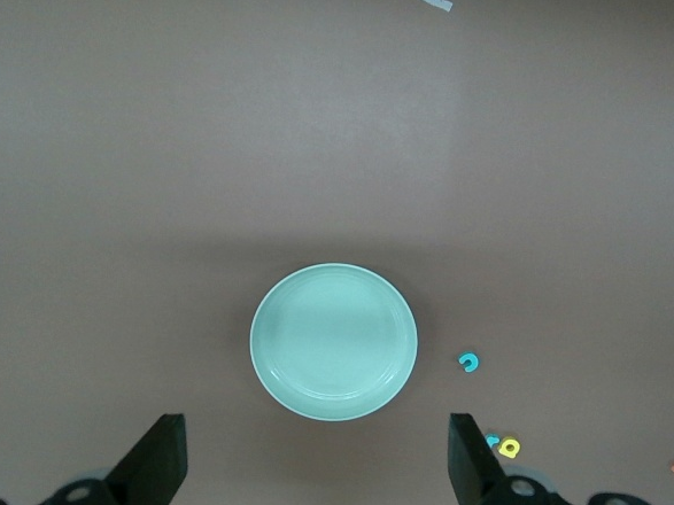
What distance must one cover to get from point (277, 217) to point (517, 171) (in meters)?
0.286

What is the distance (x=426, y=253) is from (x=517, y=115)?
18.9cm

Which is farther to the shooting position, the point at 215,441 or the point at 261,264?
the point at 215,441

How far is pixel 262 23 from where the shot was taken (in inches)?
19.26

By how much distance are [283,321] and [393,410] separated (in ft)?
0.602

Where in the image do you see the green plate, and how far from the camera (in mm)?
(333, 340), 546 mm

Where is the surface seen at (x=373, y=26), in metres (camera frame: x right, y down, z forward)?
(0.041, -0.249, 0.489)

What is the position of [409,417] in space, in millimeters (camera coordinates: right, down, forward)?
(93, 212, 569)

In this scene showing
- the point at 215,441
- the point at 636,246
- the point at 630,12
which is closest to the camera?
the point at 630,12

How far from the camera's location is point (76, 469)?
1.911 ft

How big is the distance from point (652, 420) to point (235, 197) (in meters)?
0.606

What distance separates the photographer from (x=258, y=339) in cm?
53.3

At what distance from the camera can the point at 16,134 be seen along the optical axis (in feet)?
1.676

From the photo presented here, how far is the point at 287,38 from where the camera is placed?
1.613ft

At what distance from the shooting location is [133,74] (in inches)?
19.64

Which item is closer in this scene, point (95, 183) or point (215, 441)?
point (95, 183)

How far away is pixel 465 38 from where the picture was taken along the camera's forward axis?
491 mm

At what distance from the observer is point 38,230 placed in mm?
529
